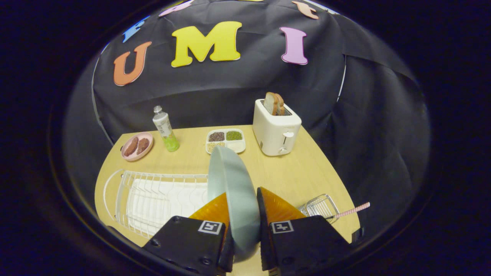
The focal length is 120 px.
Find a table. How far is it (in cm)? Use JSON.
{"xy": [291, 176], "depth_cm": 40.4}
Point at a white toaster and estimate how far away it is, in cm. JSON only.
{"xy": [276, 130], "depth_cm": 39.0}
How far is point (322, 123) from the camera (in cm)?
82.6
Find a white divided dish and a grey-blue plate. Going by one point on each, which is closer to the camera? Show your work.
White divided dish: pixel (226, 141), depth: about 51.7 cm
Grey-blue plate: pixel (231, 184), depth: about 9.7 cm
Compare the depths: 9.7 < 51.7
Answer: grey-blue plate
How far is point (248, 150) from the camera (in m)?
0.500
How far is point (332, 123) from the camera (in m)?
0.751
